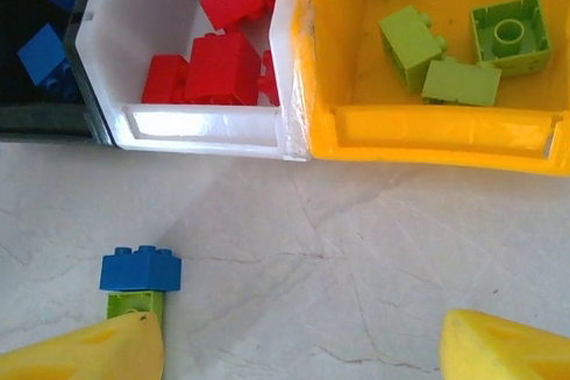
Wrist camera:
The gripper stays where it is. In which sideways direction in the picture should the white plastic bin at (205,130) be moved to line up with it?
Right.

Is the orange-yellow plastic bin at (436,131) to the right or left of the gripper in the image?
Right.

